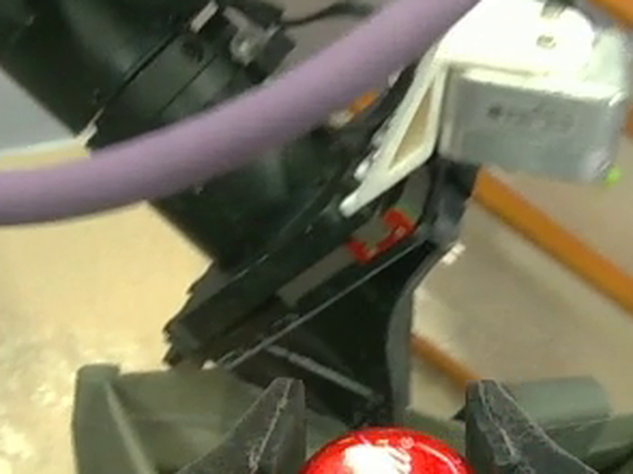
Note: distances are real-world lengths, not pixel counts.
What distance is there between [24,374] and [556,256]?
0.360 metres

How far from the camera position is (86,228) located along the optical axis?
0.645 m

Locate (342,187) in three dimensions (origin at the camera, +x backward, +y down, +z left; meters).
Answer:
(-0.229, -0.013, -0.007)

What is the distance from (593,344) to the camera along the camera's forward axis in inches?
25.85

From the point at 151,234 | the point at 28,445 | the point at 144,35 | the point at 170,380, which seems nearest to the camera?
the point at 144,35

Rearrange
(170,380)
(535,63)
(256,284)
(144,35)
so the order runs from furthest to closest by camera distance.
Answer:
1. (170,380)
2. (256,284)
3. (144,35)
4. (535,63)

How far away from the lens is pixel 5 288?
0.610 meters

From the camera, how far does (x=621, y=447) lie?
0.326 metres

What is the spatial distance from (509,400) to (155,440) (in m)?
0.215

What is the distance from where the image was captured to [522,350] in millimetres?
644

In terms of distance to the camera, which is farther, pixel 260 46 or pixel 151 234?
pixel 151 234

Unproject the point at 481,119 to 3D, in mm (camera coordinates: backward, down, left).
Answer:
(-207, -29, -41)

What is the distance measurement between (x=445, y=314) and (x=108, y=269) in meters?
0.255

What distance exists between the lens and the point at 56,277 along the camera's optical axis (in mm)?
620

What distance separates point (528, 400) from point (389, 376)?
2.40 inches

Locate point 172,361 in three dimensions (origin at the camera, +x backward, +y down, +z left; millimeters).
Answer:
(-267, 39, 44)

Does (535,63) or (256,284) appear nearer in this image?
(535,63)

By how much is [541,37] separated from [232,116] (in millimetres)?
116

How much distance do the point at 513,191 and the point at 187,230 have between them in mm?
319

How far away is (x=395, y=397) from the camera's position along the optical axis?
0.962 feet

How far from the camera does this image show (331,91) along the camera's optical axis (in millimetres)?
108

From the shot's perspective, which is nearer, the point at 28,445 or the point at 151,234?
the point at 28,445

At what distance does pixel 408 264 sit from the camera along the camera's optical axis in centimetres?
24.4
